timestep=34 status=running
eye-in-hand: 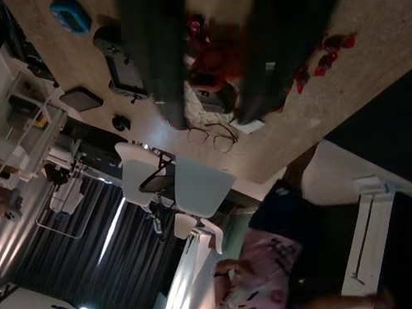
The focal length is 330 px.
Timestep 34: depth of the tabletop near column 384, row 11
approx. 37.7cm

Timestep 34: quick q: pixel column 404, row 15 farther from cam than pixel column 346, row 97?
no

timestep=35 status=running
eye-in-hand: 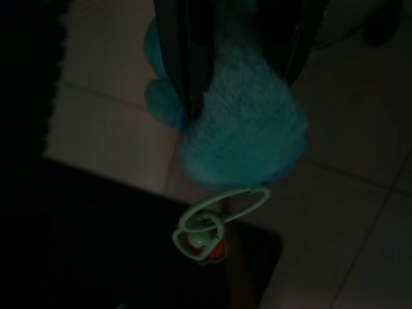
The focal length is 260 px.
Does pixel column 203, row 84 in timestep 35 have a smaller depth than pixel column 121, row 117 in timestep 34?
yes

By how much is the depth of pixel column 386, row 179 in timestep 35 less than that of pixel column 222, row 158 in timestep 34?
28.7cm

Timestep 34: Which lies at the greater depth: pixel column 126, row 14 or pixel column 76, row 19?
pixel column 76, row 19

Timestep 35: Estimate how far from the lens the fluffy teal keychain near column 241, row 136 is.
approx. 7.5cm

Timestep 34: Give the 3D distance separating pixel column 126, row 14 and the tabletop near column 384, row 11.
approx. 38.5cm

